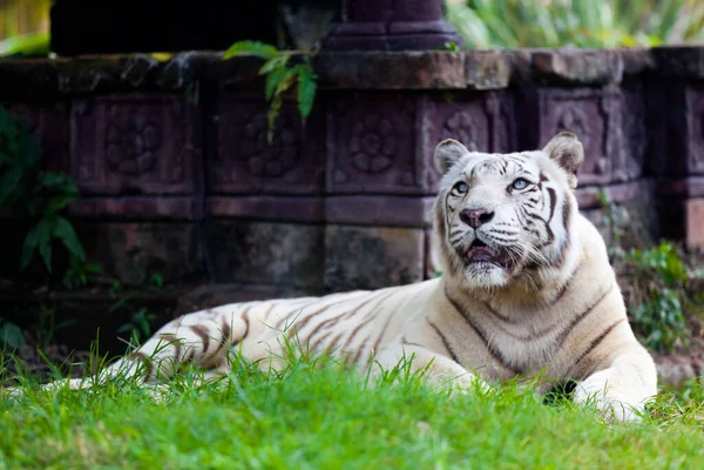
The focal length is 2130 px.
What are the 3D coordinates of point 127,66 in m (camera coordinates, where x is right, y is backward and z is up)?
(-1.41, -13.41, 1.06)

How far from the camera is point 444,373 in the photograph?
8.75 m

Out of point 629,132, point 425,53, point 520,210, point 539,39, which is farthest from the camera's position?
point 539,39

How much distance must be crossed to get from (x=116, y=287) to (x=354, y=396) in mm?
7032

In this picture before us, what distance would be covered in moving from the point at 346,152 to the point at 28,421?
234 inches

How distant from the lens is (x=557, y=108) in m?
13.6

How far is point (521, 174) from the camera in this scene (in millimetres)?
9219

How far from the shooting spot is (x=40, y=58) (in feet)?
47.6

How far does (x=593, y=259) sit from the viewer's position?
9.41 m

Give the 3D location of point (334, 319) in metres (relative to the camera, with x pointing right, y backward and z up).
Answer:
(-0.09, -10.83, -0.43)

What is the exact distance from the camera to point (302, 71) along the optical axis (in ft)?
41.0

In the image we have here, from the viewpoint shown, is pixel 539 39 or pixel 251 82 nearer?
pixel 251 82

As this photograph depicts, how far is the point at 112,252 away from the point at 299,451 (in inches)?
317

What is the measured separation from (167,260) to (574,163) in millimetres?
4696

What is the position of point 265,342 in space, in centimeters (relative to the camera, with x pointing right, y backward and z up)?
(-40, -984, -50)

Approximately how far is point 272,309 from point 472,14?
2446 cm

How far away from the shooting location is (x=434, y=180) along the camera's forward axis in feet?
41.5

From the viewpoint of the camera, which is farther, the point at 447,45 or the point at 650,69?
the point at 650,69

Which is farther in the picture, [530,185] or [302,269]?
[302,269]

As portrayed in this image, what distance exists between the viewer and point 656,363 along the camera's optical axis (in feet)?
40.1

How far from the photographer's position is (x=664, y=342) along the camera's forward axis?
12805 millimetres

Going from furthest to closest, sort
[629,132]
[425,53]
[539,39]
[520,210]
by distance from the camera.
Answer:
[539,39] > [629,132] > [425,53] > [520,210]

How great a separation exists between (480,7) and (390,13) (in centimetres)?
2412
